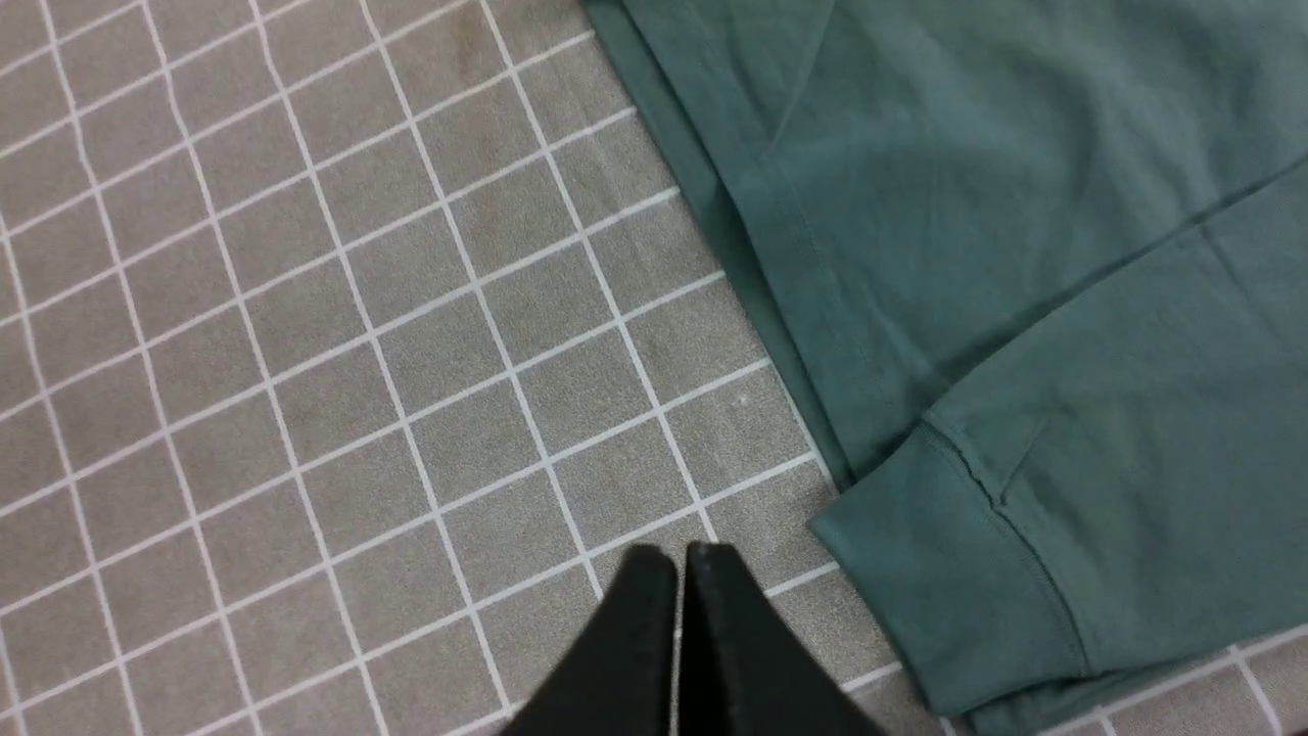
Prompt: Express the location of the ribbed cuff relative to the camera as a 3D vector in millimeters, with the axes being x right, y down, z forward.
Response: 96, 61, 322

